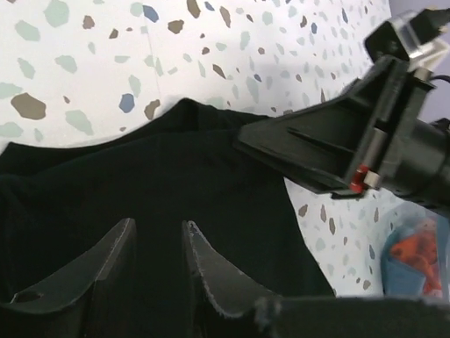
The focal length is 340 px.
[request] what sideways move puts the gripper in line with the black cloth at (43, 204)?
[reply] Left by 7.1 cm.
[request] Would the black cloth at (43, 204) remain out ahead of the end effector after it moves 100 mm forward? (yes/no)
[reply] No.
